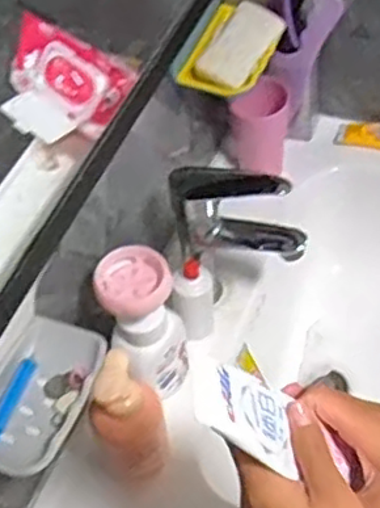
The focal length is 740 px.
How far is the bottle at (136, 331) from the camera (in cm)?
68.4
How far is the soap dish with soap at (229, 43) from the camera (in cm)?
75.1
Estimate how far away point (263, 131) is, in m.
0.818
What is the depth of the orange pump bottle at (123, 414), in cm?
63.4
